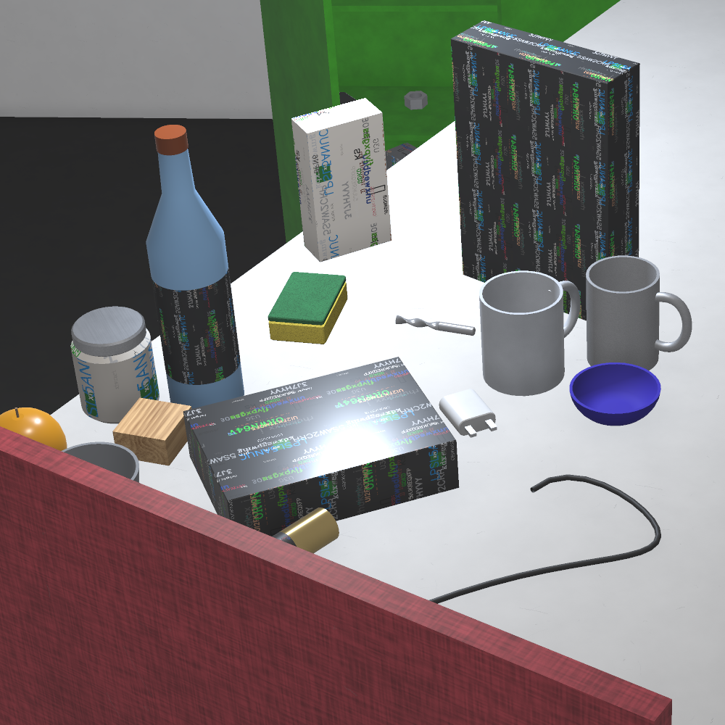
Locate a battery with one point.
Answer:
(311,531)

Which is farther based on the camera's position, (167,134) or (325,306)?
(325,306)

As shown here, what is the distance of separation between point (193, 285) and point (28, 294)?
6.583ft

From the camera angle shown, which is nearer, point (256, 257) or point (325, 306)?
point (325, 306)

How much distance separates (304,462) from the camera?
179.8 cm

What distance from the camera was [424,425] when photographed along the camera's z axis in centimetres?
183.3

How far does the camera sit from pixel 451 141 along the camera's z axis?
2.43m

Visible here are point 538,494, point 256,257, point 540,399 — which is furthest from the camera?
point 256,257

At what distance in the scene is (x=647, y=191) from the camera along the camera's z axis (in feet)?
7.51

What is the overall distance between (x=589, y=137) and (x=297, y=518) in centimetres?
48.6

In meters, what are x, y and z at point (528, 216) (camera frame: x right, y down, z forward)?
(0.174, -0.153, 2.051)

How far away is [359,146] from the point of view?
2157mm

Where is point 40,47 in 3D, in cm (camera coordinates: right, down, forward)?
(-72.1, -70.6, 439.2)

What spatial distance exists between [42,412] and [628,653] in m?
0.61

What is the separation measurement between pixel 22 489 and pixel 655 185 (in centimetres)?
118.4

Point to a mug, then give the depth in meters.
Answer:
(525, 331), 1.917 meters

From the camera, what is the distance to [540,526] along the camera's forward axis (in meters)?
1.78

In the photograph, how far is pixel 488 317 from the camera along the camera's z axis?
6.330 feet

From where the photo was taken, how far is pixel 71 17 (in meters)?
4.34
